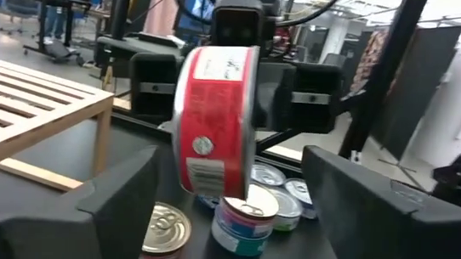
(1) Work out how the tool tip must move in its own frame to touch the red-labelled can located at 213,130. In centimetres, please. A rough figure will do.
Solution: Left: 1 cm, up: 0 cm, forward: 2 cm.
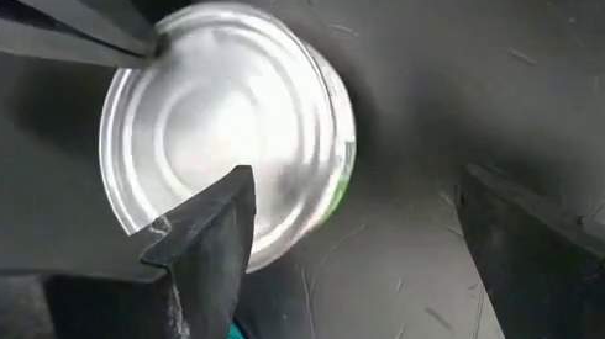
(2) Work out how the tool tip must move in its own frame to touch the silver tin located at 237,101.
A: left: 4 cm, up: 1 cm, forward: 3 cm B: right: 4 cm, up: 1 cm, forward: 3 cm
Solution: A
